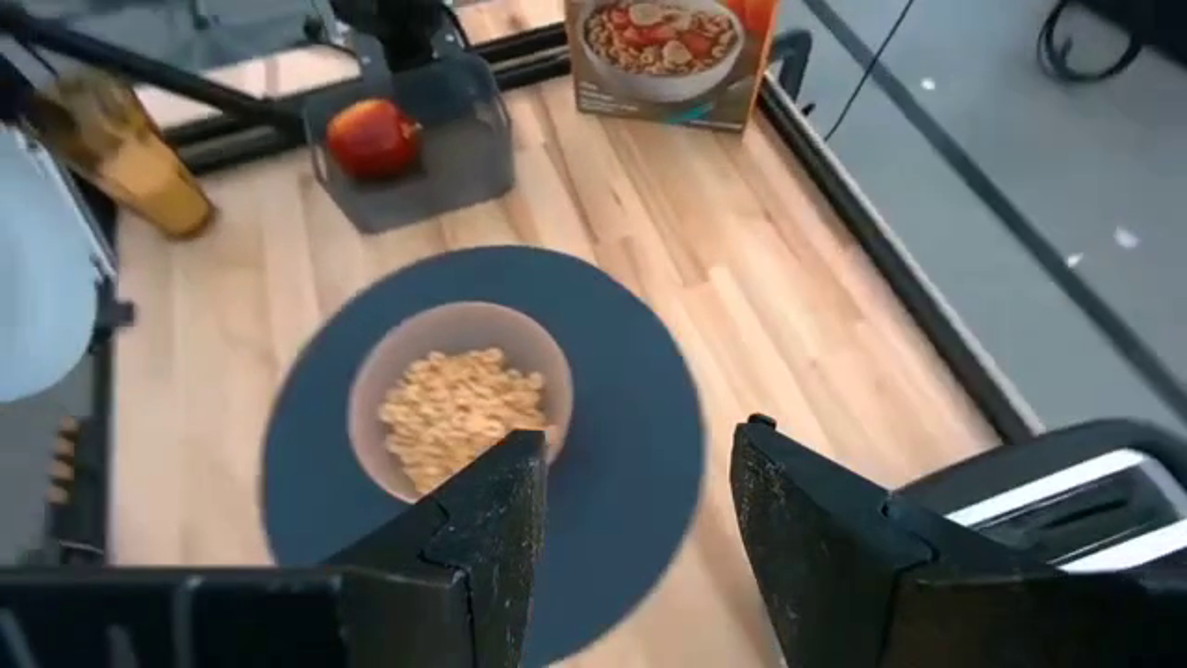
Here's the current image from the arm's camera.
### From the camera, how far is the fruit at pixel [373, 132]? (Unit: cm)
about 60.5cm

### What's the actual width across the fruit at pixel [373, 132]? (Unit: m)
about 0.092m

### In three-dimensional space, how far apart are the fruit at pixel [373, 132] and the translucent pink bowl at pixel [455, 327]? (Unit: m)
about 0.245m

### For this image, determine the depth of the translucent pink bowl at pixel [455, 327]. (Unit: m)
about 0.510m

